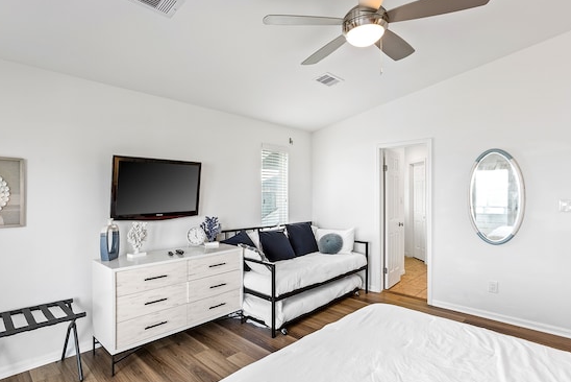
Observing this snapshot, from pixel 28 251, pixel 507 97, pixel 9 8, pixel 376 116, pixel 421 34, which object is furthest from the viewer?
pixel 376 116

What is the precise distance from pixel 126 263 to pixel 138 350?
34.0 inches

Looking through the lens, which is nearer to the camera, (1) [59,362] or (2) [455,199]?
(1) [59,362]

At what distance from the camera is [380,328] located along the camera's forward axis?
1813 millimetres

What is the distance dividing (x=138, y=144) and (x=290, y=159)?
8.01 ft

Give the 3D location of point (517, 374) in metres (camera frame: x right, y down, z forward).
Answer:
(1.00, 0.79, 1.39)

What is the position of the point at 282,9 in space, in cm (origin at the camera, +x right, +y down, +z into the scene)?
(-2, -133, 230)

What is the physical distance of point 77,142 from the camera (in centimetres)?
269

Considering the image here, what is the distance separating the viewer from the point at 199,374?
242 centimetres

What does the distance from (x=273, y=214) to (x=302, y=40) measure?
2.61 meters

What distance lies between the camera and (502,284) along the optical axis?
11.8 ft

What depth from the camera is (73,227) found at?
2.65 m

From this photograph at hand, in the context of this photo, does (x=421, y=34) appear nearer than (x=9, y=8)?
No

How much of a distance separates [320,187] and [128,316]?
3.55 meters

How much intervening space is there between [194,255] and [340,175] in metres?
2.81

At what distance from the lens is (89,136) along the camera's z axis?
9.05 feet

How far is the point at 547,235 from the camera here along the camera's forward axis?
338 cm

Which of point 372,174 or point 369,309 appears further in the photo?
point 372,174

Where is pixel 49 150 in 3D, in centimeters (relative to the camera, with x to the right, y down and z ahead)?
(-199, -34, 253)

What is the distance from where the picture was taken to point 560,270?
10.9ft

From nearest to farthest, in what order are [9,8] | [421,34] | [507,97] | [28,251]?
[9,8]
[28,251]
[421,34]
[507,97]

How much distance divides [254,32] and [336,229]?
10.8 ft

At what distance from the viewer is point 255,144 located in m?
4.39
